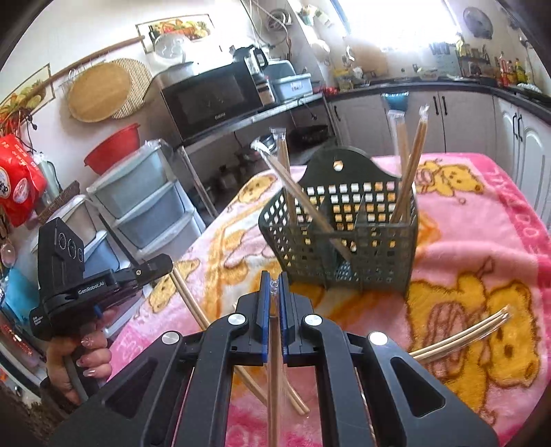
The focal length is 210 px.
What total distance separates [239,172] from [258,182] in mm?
517

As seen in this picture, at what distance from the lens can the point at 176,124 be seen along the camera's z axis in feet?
2.37

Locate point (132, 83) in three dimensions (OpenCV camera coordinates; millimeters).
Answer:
(-759, -769, 743)

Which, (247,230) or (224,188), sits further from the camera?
(224,188)

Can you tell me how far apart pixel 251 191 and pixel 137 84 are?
949mm

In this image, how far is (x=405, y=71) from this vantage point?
116.7cm

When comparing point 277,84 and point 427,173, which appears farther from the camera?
point 277,84

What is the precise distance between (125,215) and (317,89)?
1530 mm

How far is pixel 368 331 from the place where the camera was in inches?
7.75

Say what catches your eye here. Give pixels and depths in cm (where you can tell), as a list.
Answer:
- pink bear blanket (475,248)
- microwave shelf (252,119): 93.0 cm
- dark green perforated utensil basket (348,234): 19.9 cm

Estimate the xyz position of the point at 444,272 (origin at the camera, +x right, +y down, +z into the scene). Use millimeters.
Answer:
(222, 60, 203)

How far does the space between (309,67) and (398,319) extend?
6.436 ft

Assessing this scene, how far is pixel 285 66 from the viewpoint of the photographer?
128.0 centimetres

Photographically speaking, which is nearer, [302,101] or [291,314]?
[291,314]

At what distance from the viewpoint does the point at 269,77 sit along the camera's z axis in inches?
50.56

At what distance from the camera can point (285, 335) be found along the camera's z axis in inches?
2.97

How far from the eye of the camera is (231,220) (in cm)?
55.2

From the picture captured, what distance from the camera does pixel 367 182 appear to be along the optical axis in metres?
0.23
